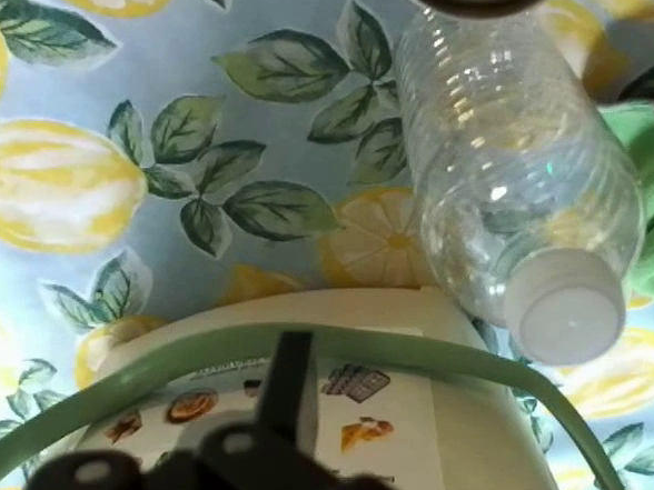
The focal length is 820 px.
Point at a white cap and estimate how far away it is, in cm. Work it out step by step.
Pixel: (562, 289)
Endpoints: (503, 307), (624, 307)
Span in the image = 624 - 503 = 121 px
Actual span: about 2.8 cm
Distance = focal length * actual span / span in the image = 820 * 2.8 / 121 = 19.0 cm
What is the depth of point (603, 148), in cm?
22.3
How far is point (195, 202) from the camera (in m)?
0.383
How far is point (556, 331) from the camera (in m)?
0.192
